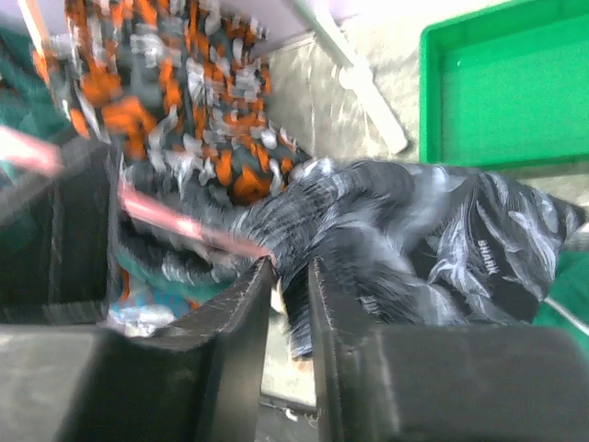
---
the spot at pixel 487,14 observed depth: 20.9 in
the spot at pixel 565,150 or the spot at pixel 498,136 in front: The spot at pixel 565,150
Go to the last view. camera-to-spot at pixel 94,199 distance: 6.6 in
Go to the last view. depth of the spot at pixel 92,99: 14.9 in
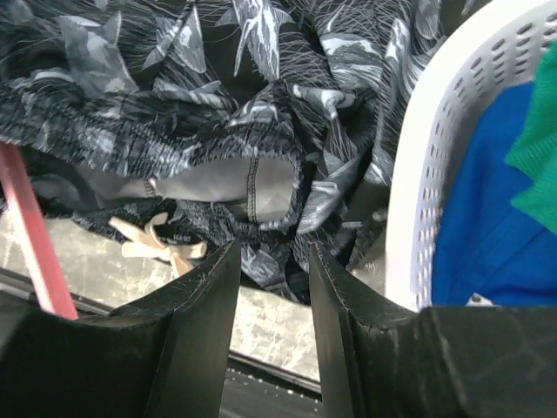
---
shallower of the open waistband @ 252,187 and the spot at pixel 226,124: The spot at pixel 226,124
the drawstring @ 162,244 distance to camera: 11.6 in
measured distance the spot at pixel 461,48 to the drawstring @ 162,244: 10.1 in
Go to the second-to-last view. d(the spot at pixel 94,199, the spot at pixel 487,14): 23.6 in
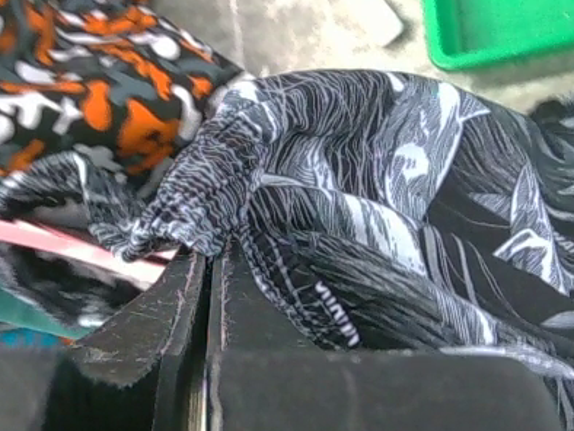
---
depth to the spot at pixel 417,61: 21.8 in
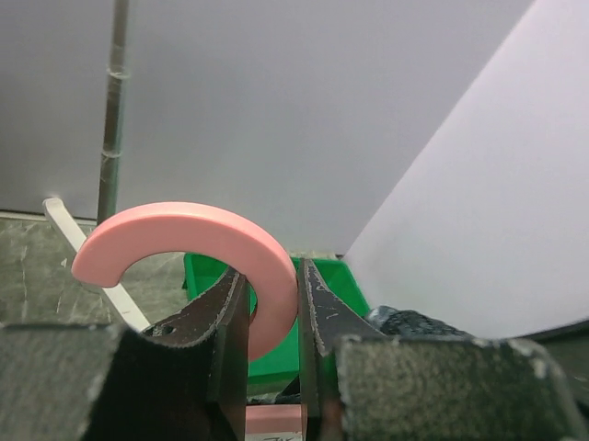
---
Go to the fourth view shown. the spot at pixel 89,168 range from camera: 24.9 in
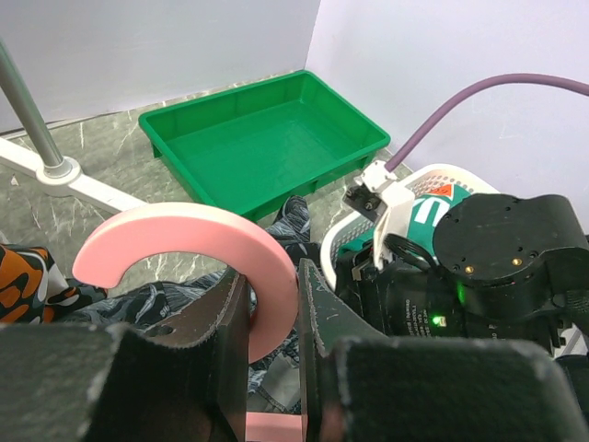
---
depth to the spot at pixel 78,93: 23.8 in
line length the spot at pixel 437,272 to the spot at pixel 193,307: 8.5 in
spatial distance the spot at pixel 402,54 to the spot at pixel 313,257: 18.0 in
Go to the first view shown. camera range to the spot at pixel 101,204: 6.7 in
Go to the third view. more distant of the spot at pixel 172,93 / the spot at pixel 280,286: The spot at pixel 172,93
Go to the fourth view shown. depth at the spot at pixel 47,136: 22.8 in
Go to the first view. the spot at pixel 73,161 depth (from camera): 6.4 in
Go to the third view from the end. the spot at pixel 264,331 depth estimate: 3.4 in
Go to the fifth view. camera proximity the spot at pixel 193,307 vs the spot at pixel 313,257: The spot at pixel 193,307
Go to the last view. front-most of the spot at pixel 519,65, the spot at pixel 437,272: The spot at pixel 437,272
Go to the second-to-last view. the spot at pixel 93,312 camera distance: 21.9 in
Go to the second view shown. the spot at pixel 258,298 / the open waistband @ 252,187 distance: 4.3 in
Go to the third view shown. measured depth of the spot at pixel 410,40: 22.0 in
